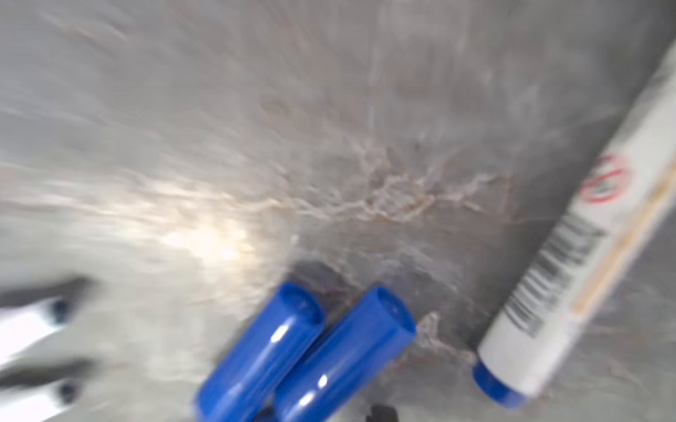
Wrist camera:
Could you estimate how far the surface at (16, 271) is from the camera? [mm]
103 mm
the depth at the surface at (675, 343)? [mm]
96 mm
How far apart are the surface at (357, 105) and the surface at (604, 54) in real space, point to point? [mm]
46 mm
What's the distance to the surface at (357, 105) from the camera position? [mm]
86 mm
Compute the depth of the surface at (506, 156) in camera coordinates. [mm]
86 mm
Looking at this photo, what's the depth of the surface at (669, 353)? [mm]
97 mm
